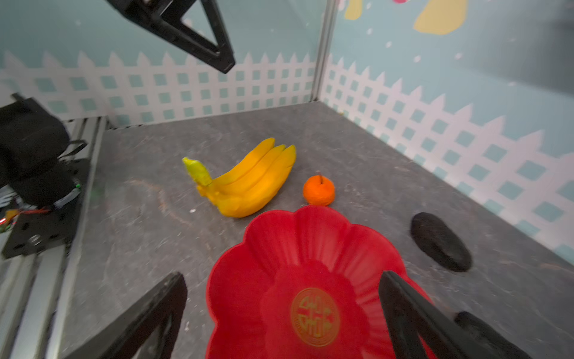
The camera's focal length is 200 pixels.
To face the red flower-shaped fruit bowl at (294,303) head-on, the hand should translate 18 mm right and 176 mm down.
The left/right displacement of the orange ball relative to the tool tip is 75 mm right.
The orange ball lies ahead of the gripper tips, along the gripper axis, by 261 mm.
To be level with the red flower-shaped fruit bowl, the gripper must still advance 100 mm.
